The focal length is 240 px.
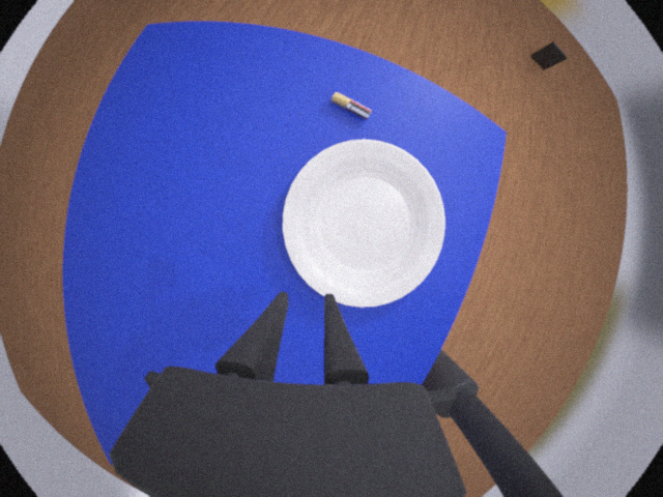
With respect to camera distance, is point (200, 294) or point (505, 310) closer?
point (200, 294)

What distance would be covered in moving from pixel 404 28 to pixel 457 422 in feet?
6.39

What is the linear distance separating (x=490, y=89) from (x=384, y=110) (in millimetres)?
1704

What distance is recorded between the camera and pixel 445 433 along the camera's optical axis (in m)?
1.50

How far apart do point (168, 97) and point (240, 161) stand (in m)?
0.16

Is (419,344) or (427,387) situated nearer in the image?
(419,344)

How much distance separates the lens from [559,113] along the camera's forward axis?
1.27m

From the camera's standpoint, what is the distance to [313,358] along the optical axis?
0.979 feet

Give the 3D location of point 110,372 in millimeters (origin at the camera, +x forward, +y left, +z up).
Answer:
(266, 414, -232)

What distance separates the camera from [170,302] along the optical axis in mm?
268

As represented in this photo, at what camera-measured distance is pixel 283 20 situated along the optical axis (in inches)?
38.81

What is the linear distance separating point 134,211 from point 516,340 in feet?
7.55

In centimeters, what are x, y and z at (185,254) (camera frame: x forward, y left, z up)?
(26.4, 18.4, -0.7)

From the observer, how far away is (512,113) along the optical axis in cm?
121.7

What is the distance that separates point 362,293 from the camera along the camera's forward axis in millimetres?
278

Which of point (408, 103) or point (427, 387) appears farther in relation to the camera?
point (427, 387)

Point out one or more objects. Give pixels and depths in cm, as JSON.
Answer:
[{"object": "battery", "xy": [351, 106], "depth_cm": 25.1}, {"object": "plate", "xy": [364, 223], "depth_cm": 27.9}]

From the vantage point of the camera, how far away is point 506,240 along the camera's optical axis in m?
1.31
